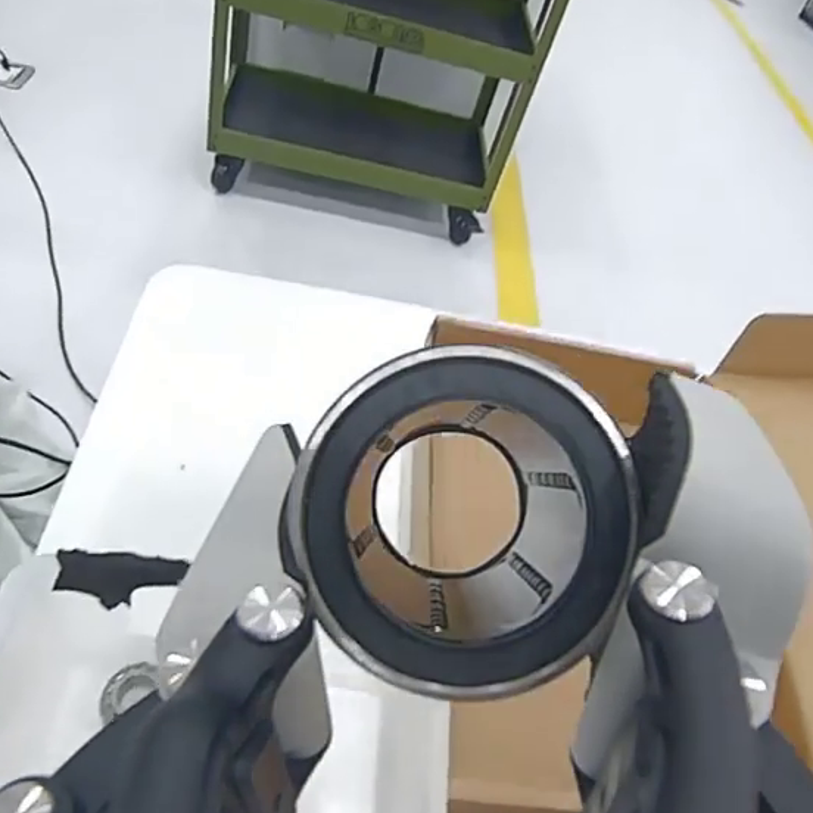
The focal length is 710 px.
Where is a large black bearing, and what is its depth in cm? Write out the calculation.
Position in the image: (514, 620)
Endpoints: (417, 689), (509, 351)
Span in the image = √((509 - 417)² + (689 - 351)²) = 350 px
Actual span ≈ 4.9 cm
Depth = focal length · actual span / span in the image = 710 · 4.9 / 350 = 9.9 cm
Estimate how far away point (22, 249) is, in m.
1.387
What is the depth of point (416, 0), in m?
1.477
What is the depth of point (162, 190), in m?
1.591
